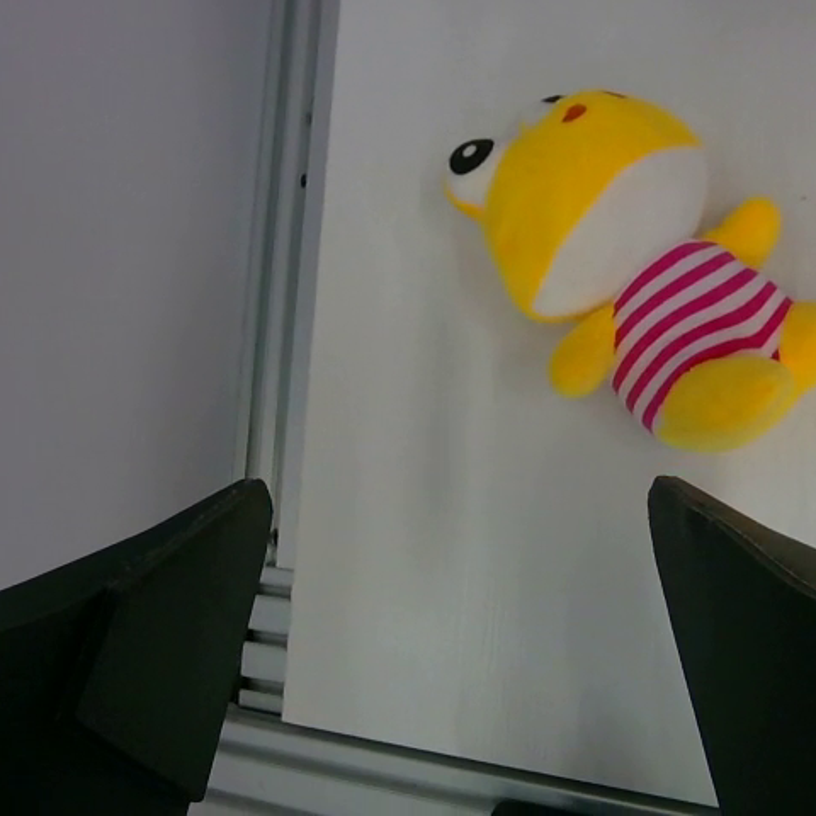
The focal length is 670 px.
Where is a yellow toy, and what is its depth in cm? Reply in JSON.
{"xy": [585, 203], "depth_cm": 27.2}
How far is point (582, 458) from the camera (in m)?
0.348
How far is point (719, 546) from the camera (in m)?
0.108
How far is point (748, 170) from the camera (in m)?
0.337
